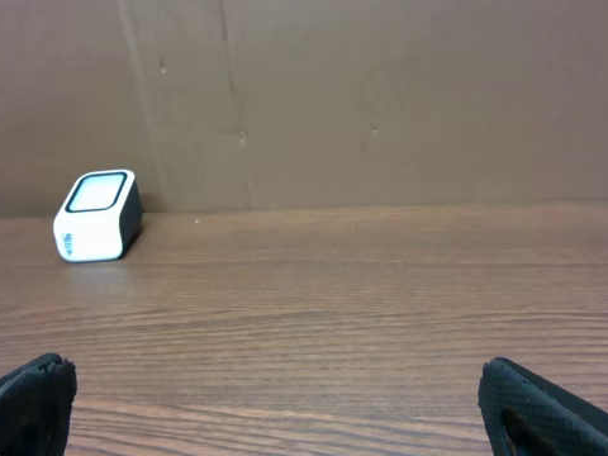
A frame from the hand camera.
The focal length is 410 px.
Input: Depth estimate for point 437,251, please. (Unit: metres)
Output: approx. 0.498 m
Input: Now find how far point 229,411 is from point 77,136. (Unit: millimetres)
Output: approx. 534 mm
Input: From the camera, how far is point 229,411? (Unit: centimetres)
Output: approx. 30.9 cm
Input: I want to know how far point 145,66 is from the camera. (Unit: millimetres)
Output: approx. 579 mm
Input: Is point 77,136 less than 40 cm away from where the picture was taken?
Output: no
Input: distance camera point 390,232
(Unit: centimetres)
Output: approx. 55.2 cm
